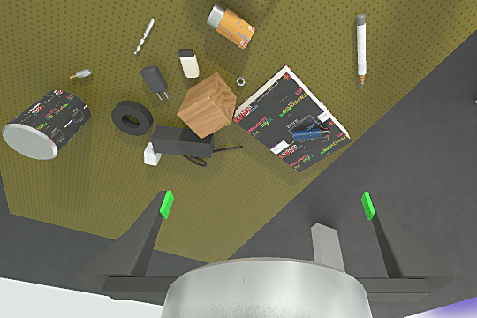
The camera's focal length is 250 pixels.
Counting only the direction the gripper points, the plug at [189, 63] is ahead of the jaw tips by thirty centimetres.
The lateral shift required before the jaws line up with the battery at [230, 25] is five centimetres left.
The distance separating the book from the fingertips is thirty-two centimetres.
